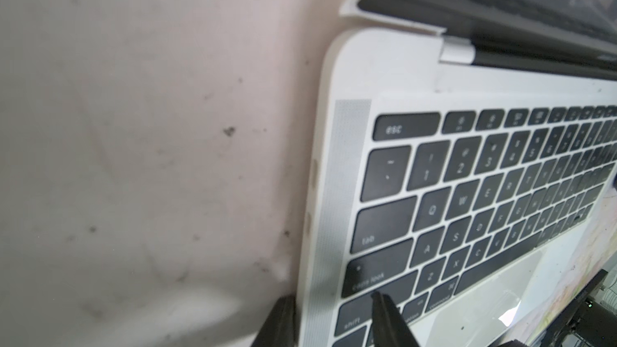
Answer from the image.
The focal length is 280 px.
Report fingertip-to-laptop range. In millimeters, please. No need to be exact. Answer in a sentence.
That's about 84 mm.
